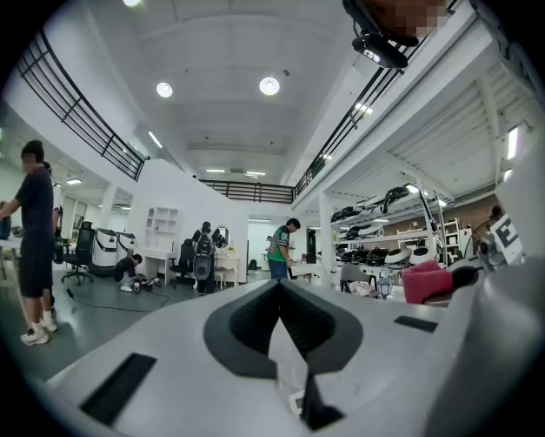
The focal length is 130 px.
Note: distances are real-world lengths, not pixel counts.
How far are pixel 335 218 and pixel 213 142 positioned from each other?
5455mm

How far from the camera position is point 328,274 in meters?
2.40

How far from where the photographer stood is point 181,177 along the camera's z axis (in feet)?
10.07

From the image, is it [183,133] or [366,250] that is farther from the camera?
[183,133]

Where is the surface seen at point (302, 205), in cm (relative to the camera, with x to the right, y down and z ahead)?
(99.9, -41.4, 419.1)

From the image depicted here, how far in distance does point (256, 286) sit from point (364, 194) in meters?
4.29

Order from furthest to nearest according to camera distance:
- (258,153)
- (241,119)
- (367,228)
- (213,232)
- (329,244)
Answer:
(258,153) → (241,119) → (213,232) → (329,244) → (367,228)

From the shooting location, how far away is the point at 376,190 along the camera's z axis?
295.2 centimetres

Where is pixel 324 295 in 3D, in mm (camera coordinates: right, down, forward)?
(32, 48, 71)

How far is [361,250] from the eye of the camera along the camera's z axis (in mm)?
2008

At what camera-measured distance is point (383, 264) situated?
1414mm

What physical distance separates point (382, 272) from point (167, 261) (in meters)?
3.98

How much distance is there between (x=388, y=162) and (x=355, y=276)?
82.71 inches

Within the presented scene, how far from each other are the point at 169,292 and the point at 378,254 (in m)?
3.66

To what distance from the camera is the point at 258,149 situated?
525.6 centimetres

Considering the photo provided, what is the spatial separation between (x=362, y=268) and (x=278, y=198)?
3.97m

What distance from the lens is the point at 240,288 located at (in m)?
0.09

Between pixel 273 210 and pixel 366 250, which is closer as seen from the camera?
pixel 366 250

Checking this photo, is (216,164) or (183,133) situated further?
(216,164)

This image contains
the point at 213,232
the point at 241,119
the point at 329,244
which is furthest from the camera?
the point at 241,119

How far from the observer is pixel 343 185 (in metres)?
2.79

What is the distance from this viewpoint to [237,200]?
4840 mm

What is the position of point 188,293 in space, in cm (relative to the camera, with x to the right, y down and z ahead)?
(-164.3, 147.0, 209.8)
